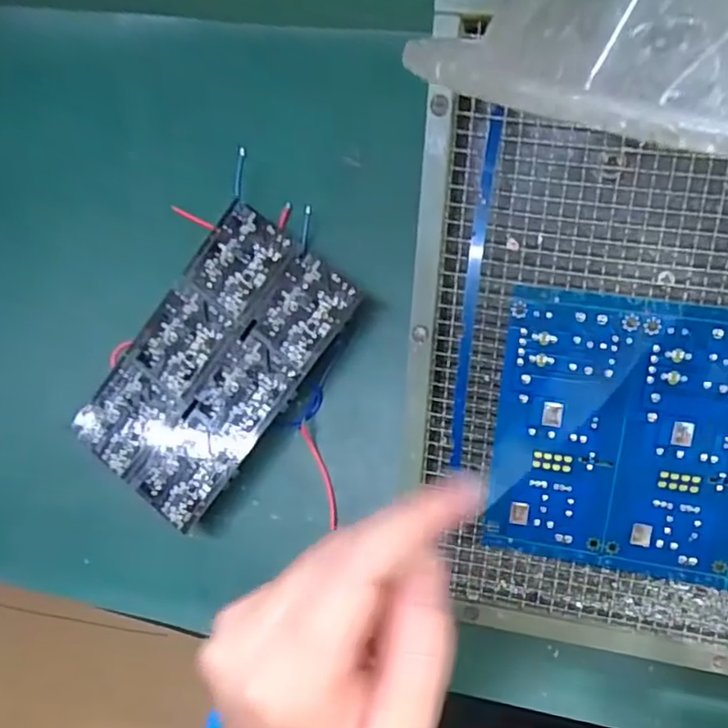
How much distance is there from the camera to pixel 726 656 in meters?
0.229

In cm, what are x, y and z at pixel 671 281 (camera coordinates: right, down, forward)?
(11.9, -3.2, 24.1)

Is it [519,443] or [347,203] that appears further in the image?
[347,203]

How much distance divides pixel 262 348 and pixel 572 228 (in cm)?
17.2

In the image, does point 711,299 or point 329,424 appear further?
point 329,424

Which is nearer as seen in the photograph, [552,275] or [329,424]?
[552,275]

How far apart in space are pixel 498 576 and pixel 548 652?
5.4 centimetres

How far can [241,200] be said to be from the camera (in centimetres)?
38.3

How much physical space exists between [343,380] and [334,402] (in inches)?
0.49

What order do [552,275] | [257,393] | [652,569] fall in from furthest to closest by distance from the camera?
[257,393]
[552,275]
[652,569]

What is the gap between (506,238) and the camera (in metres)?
0.263

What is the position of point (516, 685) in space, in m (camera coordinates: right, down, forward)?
(0.074, 0.157, 0.283)

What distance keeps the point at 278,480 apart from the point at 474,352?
0.477ft

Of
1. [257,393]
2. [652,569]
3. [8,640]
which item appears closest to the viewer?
[652,569]

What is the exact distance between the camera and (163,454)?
359mm

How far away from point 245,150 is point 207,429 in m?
0.151

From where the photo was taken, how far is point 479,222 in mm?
257

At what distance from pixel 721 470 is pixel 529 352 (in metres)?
0.085

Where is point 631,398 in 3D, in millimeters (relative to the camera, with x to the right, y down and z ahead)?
(100, 12, 228)

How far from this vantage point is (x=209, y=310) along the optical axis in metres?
0.369

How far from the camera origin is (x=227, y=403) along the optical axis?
35.2 cm

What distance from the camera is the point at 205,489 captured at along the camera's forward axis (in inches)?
13.64

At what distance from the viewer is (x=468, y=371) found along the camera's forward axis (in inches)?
10.62
